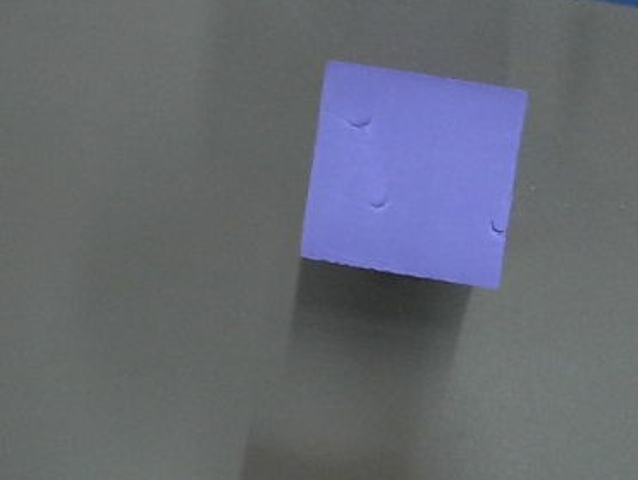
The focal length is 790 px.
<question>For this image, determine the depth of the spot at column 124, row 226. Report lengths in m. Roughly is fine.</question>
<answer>Its depth is about 0.31 m.</answer>
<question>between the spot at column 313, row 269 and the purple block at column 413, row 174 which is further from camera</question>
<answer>The spot at column 313, row 269 is the farther one.</answer>
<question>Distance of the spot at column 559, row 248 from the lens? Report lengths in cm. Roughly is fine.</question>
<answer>Depth: 29 cm.</answer>
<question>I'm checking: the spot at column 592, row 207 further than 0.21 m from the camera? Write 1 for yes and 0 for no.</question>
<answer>1</answer>
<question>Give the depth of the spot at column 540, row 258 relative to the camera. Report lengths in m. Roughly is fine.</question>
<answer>Roughly 0.29 m.</answer>
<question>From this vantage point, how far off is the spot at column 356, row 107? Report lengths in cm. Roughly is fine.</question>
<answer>About 24 cm.</answer>
